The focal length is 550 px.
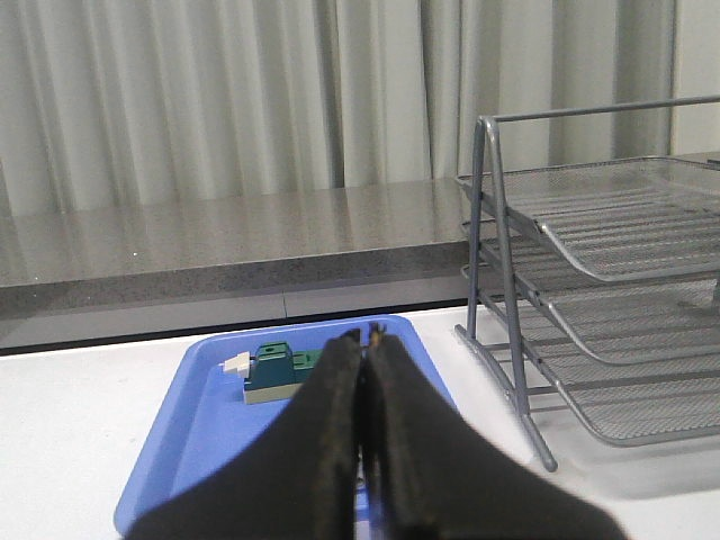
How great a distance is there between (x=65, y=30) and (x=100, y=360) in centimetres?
83.4

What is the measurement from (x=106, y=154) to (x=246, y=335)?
0.83 metres

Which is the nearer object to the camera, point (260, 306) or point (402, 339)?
point (402, 339)

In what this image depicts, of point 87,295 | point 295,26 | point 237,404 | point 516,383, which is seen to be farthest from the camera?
point 295,26

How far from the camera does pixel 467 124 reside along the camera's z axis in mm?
1301

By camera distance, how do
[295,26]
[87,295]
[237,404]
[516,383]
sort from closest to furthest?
[516,383] < [237,404] < [87,295] < [295,26]

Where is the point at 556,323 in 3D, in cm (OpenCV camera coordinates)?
(14.5, 5.8, 41.2)

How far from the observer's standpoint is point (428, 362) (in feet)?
1.81

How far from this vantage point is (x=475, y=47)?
1246mm

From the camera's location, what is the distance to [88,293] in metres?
0.73

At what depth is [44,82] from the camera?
1206 millimetres

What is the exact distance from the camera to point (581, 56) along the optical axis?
130.6 centimetres

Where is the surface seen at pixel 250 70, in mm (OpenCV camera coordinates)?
(-246, -388, 1231)

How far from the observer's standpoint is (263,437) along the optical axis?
0.264ft

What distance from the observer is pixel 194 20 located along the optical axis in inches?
46.88

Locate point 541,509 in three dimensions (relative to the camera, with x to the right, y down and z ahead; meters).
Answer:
(0.020, 0.029, 0.062)

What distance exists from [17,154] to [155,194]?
0.30 m

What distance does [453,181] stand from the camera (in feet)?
4.08

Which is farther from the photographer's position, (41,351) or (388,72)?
(388,72)

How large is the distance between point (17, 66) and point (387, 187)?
852 mm

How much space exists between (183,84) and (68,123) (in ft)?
0.88

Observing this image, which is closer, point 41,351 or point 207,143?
point 41,351

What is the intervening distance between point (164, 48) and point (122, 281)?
70.2 centimetres
